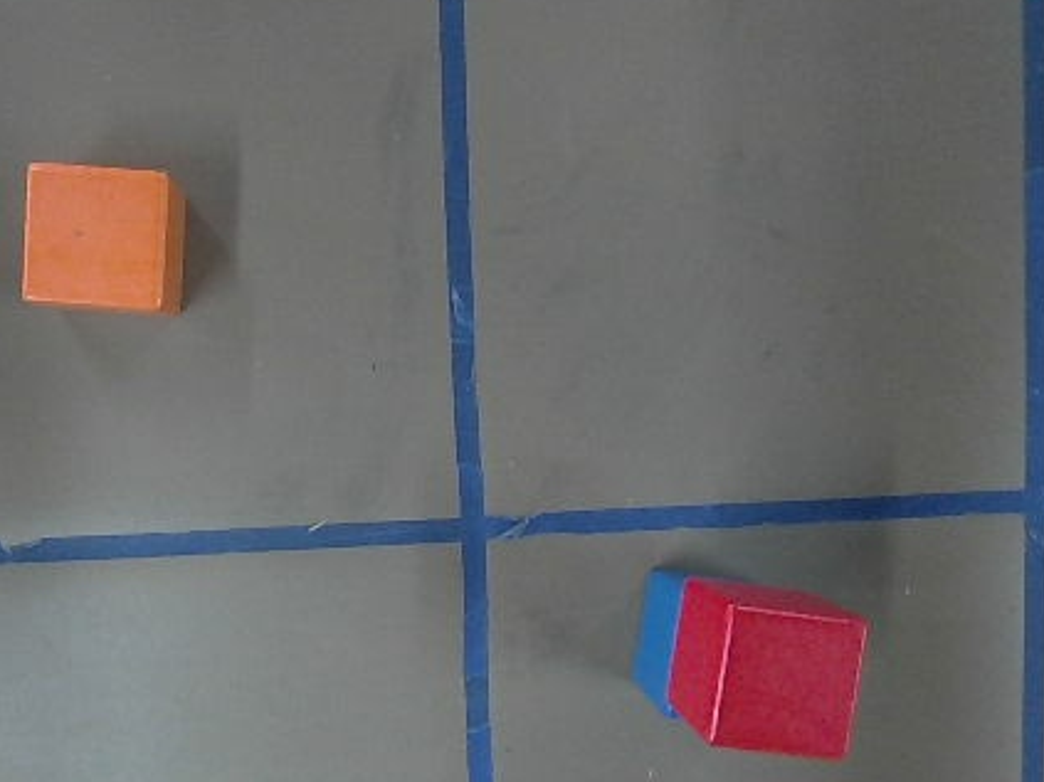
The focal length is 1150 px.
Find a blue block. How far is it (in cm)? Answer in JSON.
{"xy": [665, 588], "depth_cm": 45.1}
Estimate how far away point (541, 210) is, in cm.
45.6
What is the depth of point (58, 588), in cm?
46.2
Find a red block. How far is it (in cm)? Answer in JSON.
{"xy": [768, 659], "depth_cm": 38.0}
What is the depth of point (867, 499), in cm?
47.3
